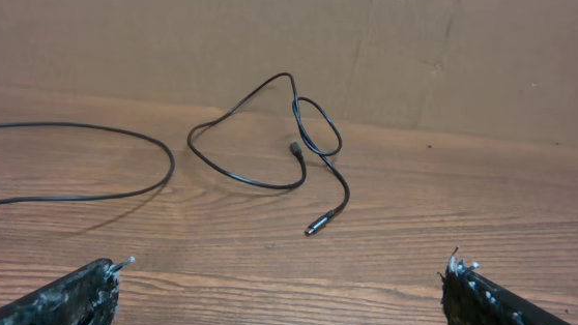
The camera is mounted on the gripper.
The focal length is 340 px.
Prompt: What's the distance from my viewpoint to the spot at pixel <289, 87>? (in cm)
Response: 60.1 cm

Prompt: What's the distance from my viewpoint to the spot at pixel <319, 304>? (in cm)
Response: 28.4 cm

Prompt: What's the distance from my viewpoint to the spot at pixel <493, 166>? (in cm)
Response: 55.5 cm

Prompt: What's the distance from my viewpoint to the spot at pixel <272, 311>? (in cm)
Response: 27.3 cm

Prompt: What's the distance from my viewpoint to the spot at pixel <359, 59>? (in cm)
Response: 58.3 cm

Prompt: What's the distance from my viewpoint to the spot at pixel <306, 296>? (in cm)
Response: 28.9 cm

